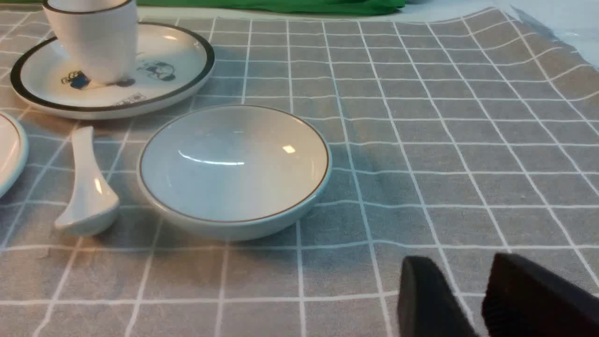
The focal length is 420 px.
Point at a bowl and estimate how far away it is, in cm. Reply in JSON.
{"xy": [234, 169], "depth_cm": 32.4}
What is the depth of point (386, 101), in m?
0.406
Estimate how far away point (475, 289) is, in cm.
25.2
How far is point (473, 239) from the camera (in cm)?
28.1
